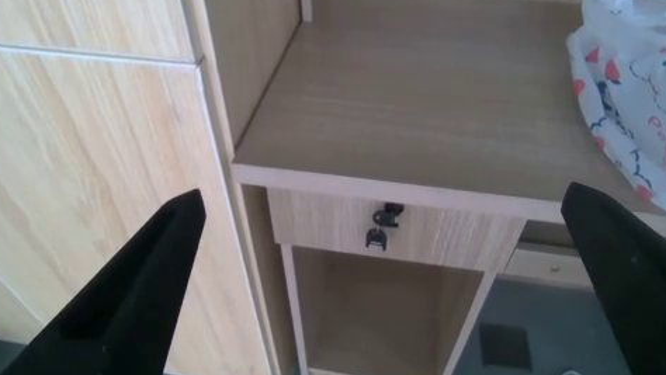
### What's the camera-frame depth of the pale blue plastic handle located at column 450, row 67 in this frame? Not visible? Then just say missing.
missing

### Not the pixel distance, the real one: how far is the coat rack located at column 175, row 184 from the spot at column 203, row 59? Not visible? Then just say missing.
missing

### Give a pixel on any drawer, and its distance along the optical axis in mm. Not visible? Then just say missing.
column 380, row 228, 518 mm

